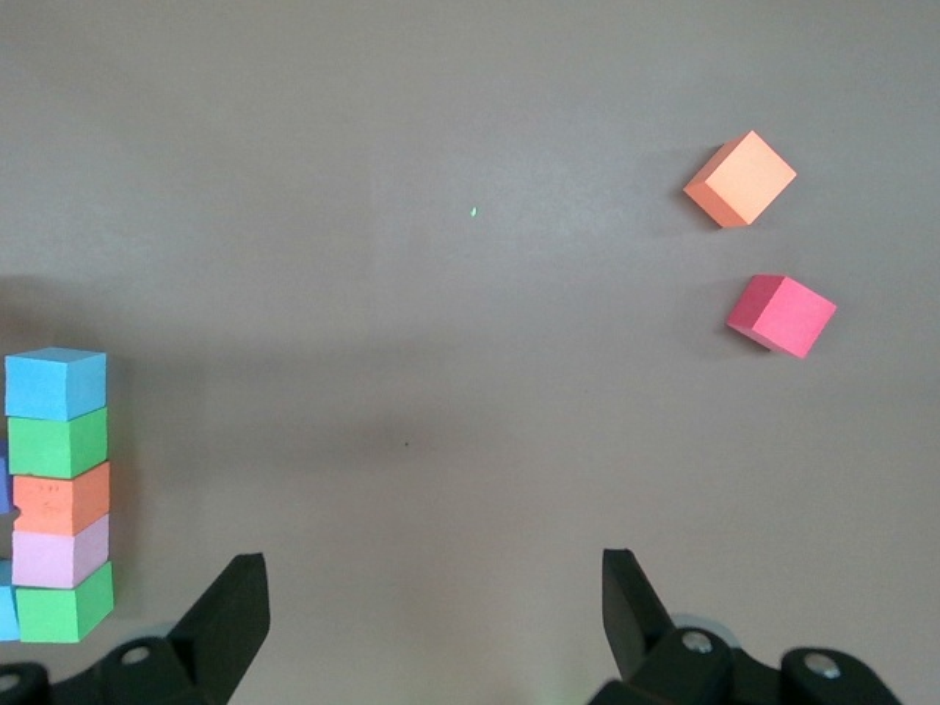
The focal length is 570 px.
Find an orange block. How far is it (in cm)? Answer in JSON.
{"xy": [745, 175], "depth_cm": 52.4}
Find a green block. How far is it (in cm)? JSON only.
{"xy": [47, 448], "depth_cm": 54.8}
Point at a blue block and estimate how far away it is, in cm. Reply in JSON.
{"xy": [53, 382], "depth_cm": 53.9}
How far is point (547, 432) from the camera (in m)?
0.62
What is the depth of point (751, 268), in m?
0.60
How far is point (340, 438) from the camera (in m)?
0.62
